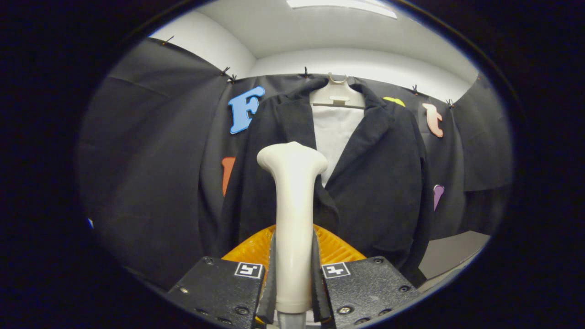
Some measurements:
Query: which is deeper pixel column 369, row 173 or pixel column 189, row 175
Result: pixel column 189, row 175
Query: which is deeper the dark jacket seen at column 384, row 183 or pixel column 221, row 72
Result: pixel column 221, row 72
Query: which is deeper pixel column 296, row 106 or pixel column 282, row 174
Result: pixel column 296, row 106
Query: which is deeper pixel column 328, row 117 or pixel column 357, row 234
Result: pixel column 328, row 117
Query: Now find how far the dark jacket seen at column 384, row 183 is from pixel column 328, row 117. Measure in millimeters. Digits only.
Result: 179
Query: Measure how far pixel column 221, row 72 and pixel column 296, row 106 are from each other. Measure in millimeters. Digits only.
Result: 947
